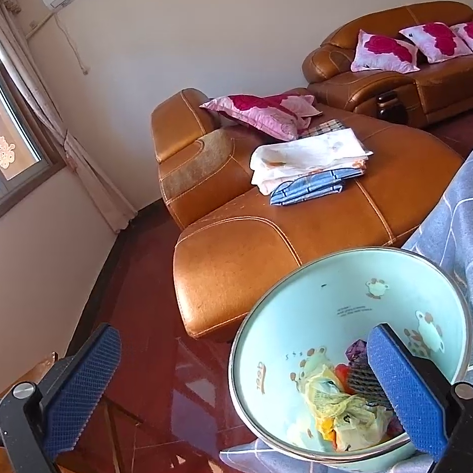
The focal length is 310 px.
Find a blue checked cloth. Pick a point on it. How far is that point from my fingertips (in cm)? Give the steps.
Where the fingertips would meet: at (242, 321), depth ≈ 13.1 cm
Blue checked cloth: at (322, 183), depth ≈ 87.7 cm
Forward = object depth - fingertip depth = 87.7 - 13.1 = 74.6 cm
Right of the fingertips ≈ 23.1 cm
Down from the fingertips ≈ -20.2 cm
Distance = √(forward² + right² + down²) = √(74.6² + 23.1² + (-20.2)²) = 80.7 cm
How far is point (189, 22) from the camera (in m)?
2.060
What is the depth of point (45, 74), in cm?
202.8
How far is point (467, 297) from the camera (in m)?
0.216
